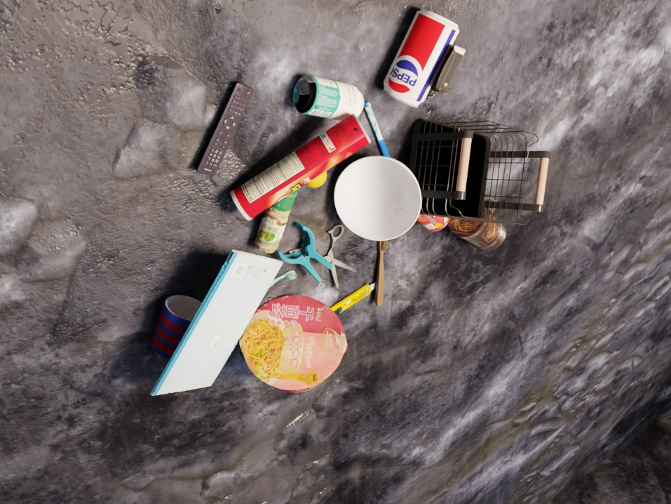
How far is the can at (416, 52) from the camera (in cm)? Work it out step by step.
Edges: (441, 15), (399, 101)
Actual size ≈ 14.5 cm
Size in pixels = √((441 − 399)² + (101 − 15)²) = 96 px
Focal length ≈ 640 px
Depth = focal length × actual size ÷ size in pixels = 640 × 14.5 ÷ 96 = 96.7 cm
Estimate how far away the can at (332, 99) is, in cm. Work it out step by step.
Edges: (292, 90), (364, 105)
Actual size ≈ 10.7 cm
Size in pixels = √((364 − 292)² + (105 − 90)²) = 74 px
Depth = focal length × actual size ÷ size in pixels = 640 × 10.7 ÷ 74 = 92.5 cm
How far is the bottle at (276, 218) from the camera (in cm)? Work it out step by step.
Edges: (293, 191), (270, 253)
Actual size ≈ 10.5 cm
Size in pixels = √((293 − 270)² + (253 − 191)²) = 66 px
Depth = focal length × actual size ÷ size in pixels = 640 × 10.5 ÷ 66 = 101.8 cm
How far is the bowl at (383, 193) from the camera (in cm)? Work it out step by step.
Edges: (333, 198), (422, 198)
Actual size ≈ 14.9 cm
Size in pixels = 422 − 333 = 89 px
Depth = focal length × actual size ÷ size in pixels = 640 × 14.9 ÷ 89 = 107.1 cm
